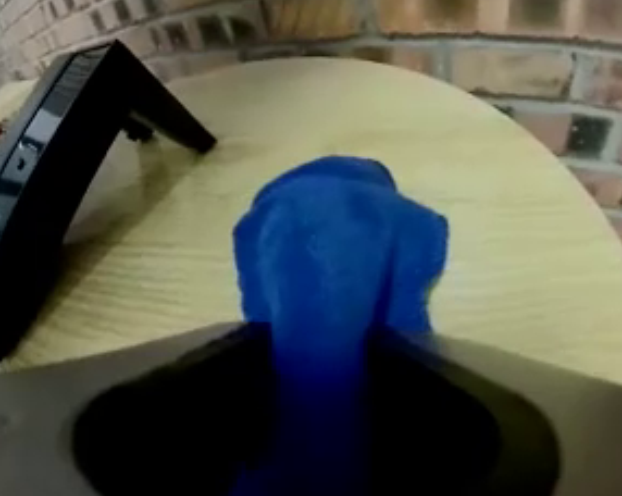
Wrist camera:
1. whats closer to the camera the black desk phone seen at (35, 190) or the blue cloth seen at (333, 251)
blue cloth
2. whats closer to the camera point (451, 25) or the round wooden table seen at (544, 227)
round wooden table seen at (544, 227)
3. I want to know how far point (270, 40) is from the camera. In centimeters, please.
33.0
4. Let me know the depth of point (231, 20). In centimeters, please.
32.9
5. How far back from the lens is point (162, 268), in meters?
0.174
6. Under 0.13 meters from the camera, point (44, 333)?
No
